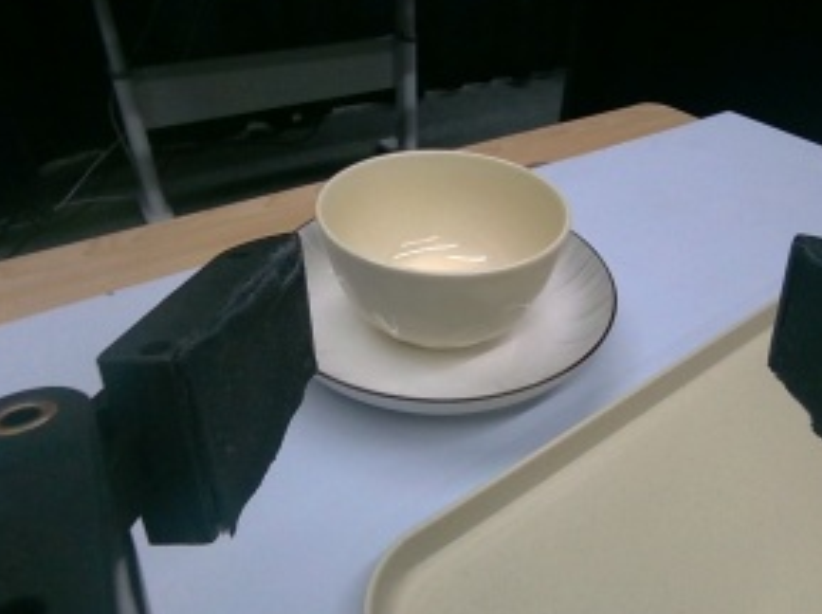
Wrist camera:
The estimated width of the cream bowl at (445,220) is 10.1 cm.
